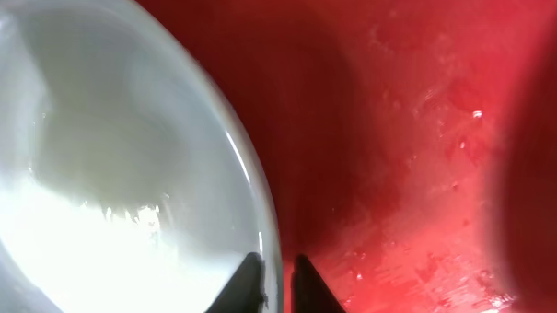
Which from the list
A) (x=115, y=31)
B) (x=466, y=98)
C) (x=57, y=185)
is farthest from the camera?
(x=57, y=185)

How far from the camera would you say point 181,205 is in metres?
0.109

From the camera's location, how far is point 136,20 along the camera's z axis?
95mm

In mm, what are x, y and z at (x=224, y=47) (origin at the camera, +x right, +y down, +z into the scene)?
(-17, -33, 91)

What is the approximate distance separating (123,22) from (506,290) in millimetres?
142

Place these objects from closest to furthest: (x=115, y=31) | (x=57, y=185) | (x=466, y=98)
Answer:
(x=466, y=98)
(x=115, y=31)
(x=57, y=185)

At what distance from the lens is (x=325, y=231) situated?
9.6cm

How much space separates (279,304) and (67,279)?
10.0cm

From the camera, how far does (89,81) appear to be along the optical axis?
0.108m

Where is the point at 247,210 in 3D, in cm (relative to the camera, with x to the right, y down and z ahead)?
(-1.0, 1.8, 10.0)

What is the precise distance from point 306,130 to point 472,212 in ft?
0.167

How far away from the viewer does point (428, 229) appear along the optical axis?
0.282ft

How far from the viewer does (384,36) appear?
0.077 m

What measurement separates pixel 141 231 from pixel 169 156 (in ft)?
0.124

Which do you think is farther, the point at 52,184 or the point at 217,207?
the point at 52,184

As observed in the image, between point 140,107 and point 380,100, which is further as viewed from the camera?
point 140,107

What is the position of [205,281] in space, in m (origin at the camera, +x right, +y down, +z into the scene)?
(-0.028, 0.048, 0.115)

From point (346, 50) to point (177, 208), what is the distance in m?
0.079

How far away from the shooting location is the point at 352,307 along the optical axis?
10.0 cm

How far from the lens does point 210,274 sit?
0.113 meters

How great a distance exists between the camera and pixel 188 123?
98 mm

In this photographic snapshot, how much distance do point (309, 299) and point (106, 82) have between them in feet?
0.324

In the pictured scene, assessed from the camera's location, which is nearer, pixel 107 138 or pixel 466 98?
pixel 466 98
